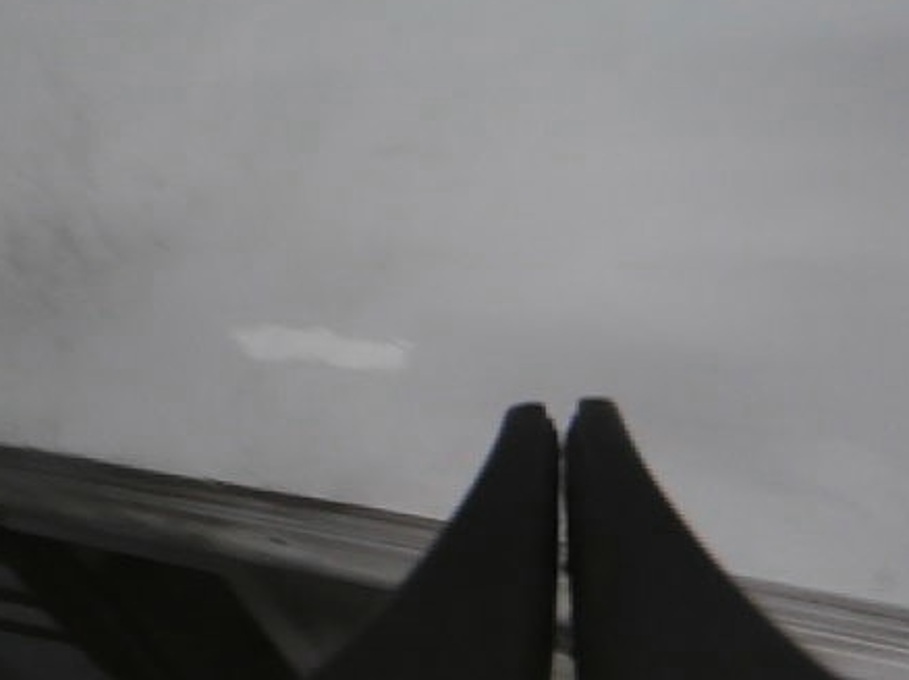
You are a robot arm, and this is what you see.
State the lateral offset of the whiteboard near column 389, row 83 with respect to the gripper tips. (Unit: metres) A rough figure will do. Answer in a sentence.
Centering the tool tip on the whiteboard calls for a sideways translation of 0.05 m left.
Ignoring left-right and up-down, how far ahead of the fingers along the gripper's pointing direction is the whiteboard? (Unit: metres) A rough figure will do. Answer in a sentence.
Measured along the approach axis, the fingertips are short of the whiteboard by 0.18 m.
